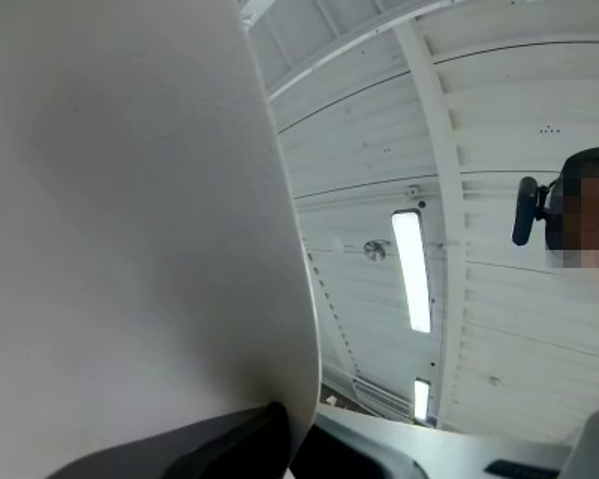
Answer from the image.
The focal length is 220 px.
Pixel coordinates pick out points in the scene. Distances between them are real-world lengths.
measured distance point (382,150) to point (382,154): 3 cm
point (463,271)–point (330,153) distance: 154 cm
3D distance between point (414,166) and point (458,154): 33 cm
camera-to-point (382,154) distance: 174 cm
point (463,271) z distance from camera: 174 cm
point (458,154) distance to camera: 142 cm
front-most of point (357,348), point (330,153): point (330,153)
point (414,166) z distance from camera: 163 cm
